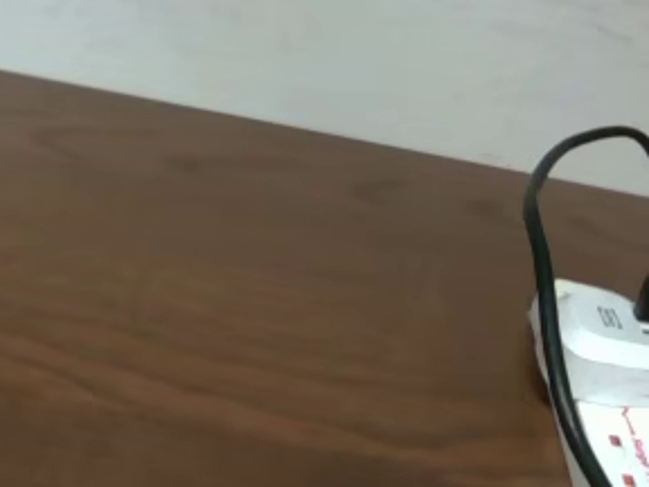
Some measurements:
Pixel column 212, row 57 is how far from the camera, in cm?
59.7
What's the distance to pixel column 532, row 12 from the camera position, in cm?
55.1
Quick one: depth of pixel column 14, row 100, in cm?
58.0
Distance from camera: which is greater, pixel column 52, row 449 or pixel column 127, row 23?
pixel column 127, row 23
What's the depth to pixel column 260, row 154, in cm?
55.9
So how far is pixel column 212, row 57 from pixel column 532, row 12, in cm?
25.4
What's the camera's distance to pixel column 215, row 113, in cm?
61.1
